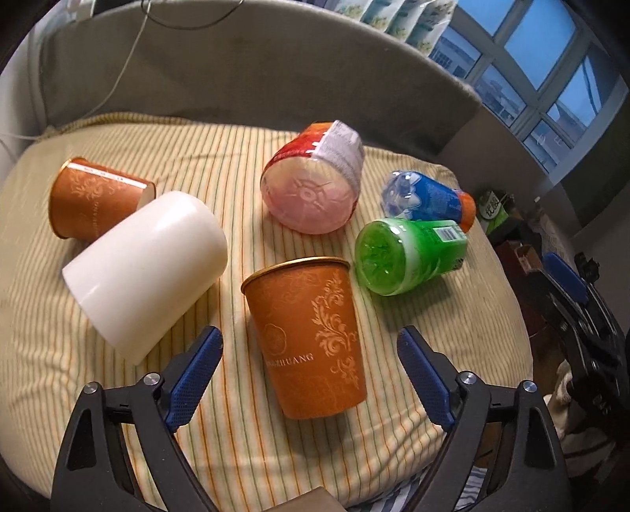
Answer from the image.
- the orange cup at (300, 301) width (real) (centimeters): 5.4
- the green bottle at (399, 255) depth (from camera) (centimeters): 17.1
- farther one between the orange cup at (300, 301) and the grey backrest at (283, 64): grey backrest
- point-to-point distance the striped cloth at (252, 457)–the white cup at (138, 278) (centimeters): 12.8
